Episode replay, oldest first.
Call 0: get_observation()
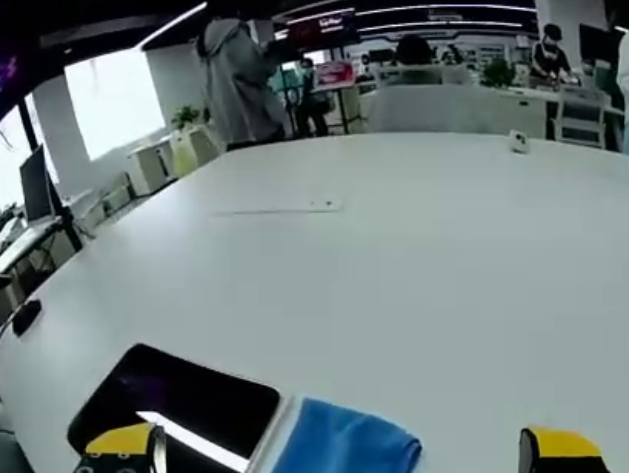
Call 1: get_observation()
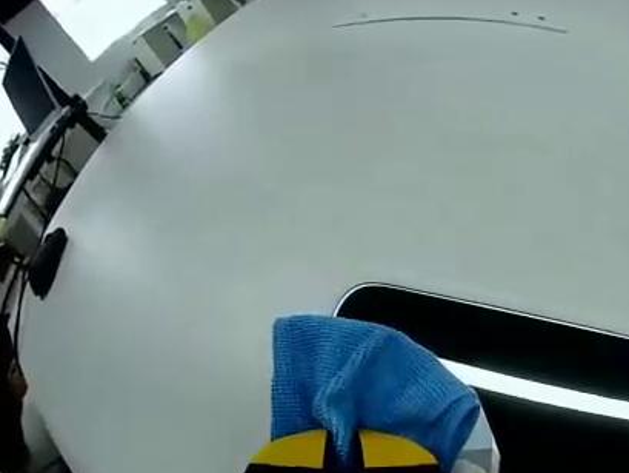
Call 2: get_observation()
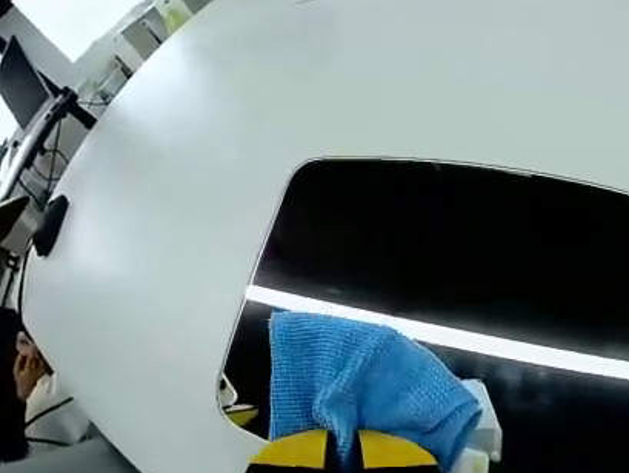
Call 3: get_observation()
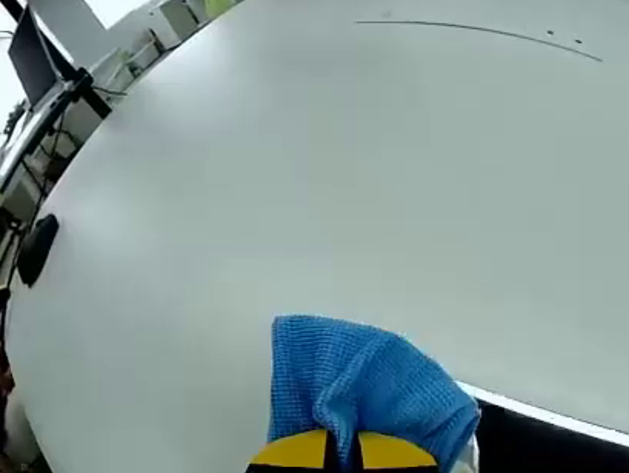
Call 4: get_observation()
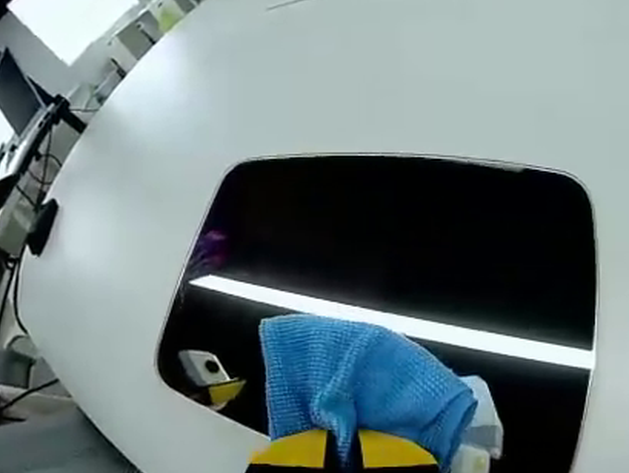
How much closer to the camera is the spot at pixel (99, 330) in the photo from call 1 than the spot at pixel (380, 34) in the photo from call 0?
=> 427.9 cm.
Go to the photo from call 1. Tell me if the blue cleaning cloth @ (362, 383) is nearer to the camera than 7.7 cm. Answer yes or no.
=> No.
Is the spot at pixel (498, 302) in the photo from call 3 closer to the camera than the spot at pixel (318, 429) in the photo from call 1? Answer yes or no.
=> No.
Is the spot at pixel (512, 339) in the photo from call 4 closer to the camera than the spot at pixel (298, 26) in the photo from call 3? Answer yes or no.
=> Yes.
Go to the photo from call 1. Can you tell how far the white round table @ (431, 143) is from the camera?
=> 19.7 cm.
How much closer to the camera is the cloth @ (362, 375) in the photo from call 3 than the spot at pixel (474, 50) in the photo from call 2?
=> 11.0 cm.
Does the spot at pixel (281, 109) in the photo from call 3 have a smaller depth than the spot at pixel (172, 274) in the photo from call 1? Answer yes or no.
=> No.
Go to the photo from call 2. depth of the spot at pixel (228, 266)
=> 19.5 cm.
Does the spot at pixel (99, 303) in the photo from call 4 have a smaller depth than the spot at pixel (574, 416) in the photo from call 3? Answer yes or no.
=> No.
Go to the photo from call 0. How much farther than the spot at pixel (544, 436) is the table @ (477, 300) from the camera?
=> 23.1 cm.
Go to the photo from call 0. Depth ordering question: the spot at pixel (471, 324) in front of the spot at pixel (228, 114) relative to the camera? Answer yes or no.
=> Yes.
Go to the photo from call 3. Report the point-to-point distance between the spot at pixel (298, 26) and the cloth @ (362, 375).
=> 46.1 cm.
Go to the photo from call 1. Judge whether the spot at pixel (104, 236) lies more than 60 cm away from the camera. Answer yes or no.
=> No.
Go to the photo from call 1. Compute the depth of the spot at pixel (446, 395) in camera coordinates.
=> 9.8 cm.
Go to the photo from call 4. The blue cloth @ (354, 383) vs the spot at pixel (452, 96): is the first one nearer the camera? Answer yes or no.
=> Yes.
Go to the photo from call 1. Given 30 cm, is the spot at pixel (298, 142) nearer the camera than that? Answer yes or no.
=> Yes.
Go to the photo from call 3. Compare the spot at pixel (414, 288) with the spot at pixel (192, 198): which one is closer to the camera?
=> The spot at pixel (414, 288).
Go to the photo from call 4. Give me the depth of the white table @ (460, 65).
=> 20.5 cm.
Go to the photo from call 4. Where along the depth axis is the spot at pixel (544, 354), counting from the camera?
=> 10.3 cm.
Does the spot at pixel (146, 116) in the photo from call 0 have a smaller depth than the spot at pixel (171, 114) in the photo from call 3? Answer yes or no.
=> No.
